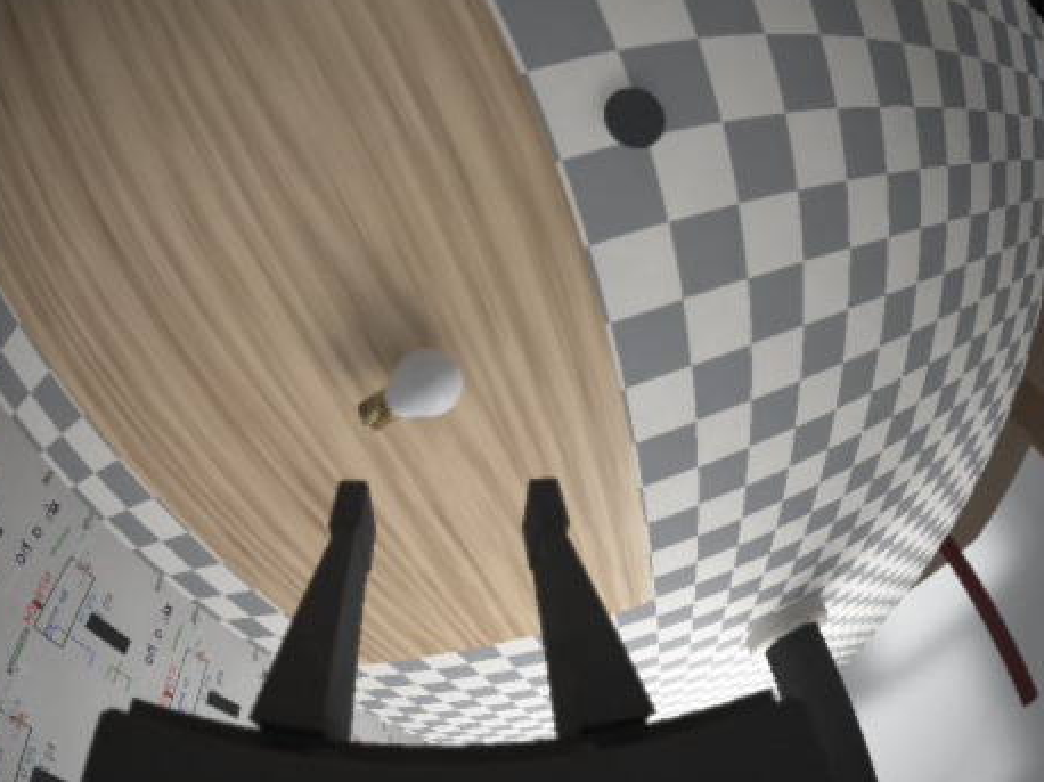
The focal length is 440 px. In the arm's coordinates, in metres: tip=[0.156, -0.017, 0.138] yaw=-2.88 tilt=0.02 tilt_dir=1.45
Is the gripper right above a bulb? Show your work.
Bulb: at (413, 391)
Spot straight below the gripper: (448, 408)
Gap right in the image ≈ -0.010 m
Gap up in the image ≈ 0.008 m
Image right, in the arm's axes = (cos(yaw), sin(yaw)) = (cos(-2.88), sin(-2.88)) = (-0.966, -0.259)
Image up, in the arm's axes = (-sin(yaw), cos(yaw)) = (0.259, -0.966)
Move = gap right * image right + gap up * image up = -0.010 * (-0.966, -0.259) + 0.008 * (0.259, -0.966) = (0.012, -0.005) m
New position = tip + move = (0.156, -0.017) + (0.012, -0.005) = (0.168, -0.022) m
Length of the move = sqrt(0.012^2 + (-0.005)^2) = 0.013 m
Lined up (within 0.02 m)? 0.013 < 0.02, so yes
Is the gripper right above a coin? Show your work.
Coin: at (634, 117)
Spot straight below the gripper: (448, 408)
Gap right in the image ≈ 0.055 m
Gap up in the image ≈ 0.093 m
Image right, in the arm's axes = (cos(yaw), sin(yaw)) = (cos(-2.88), sin(-2.88)) = (-0.966, -0.259)
Image up, in the arm's axes = (-sin(yaw), cos(yaw)) = (0.259, -0.966)
Move = gap right * image right + gap up * image up = 0.055 * (-0.966, -0.259) + 0.093 * (0.259, -0.966) = (-0.029, -0.104) m
New position = tip + move = (0.156, -0.017) + (-0.029, -0.104) = (0.127, -0.121) m
Length of the move = sqrt((-0.029)^2 + (-0.104)^2) = 0.108 m
Lined up (within 0.02 m)? 0.108 >= 0.02, so no
